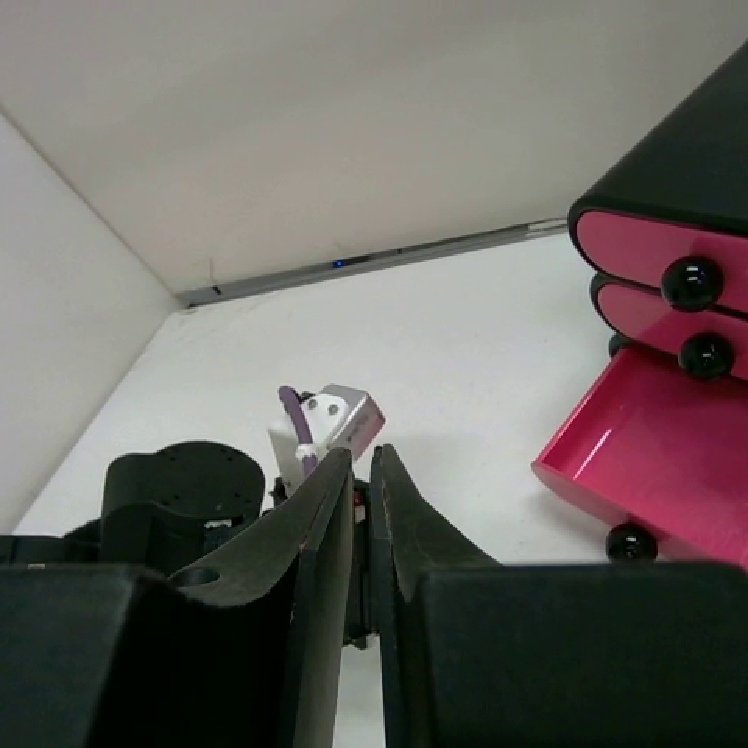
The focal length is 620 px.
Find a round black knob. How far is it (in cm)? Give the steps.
Position in the image: (691, 281)
Edge pixels: (691, 257), (691, 310)
Apparent size = 310 - 257 = 53 px
True size ≈ 2.8 cm
Depth = focal length × true size / apparent size = 620 × 2.8 / 53 = 32.8 cm
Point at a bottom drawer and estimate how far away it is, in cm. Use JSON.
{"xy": [744, 476], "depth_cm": 38.0}
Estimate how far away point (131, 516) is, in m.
0.262
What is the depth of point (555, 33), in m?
0.571
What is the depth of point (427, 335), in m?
0.657
